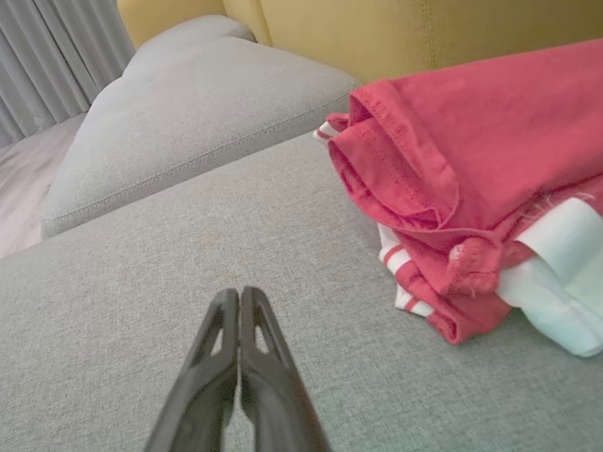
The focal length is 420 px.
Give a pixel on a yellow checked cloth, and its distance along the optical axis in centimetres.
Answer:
Not in frame.
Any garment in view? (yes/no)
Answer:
Yes.
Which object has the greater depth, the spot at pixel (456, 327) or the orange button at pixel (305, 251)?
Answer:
No orange button in this image.
